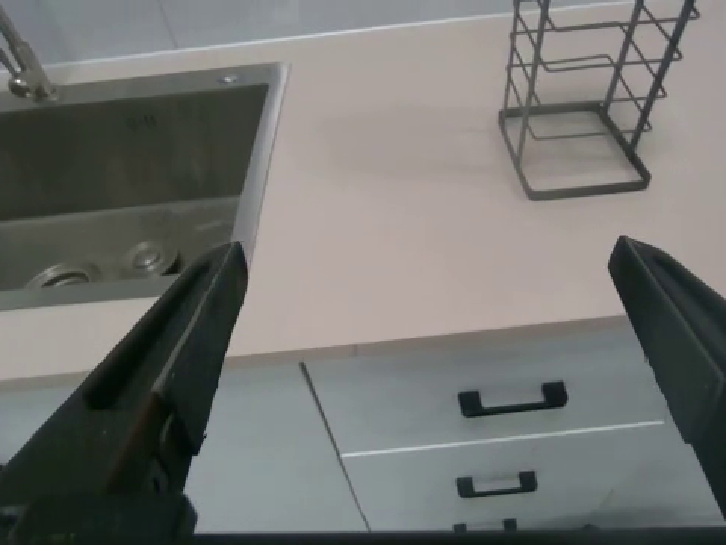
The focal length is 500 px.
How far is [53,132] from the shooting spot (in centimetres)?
75.4

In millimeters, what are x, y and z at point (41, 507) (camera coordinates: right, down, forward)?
(-41, 30, 65)

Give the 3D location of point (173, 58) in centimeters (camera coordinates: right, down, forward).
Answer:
(-30.4, -34.3, 80.9)

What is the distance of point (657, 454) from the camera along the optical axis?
0.628 m

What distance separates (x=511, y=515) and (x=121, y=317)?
68.6cm

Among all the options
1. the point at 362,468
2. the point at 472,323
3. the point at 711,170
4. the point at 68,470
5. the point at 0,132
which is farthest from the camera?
the point at 0,132

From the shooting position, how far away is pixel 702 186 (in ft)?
1.491

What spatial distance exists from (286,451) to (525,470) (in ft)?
1.056

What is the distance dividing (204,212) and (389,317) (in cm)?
52.8

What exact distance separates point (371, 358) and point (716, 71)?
603 millimetres

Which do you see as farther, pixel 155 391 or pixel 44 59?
pixel 44 59

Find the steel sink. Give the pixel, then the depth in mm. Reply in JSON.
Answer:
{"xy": [79, 167], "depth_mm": 791}

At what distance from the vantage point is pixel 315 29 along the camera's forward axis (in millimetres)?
802

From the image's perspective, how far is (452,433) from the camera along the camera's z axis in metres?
0.536

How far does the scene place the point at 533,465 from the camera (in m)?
0.625

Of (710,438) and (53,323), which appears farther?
(53,323)

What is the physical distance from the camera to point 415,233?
1.467 ft

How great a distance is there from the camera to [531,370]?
438mm
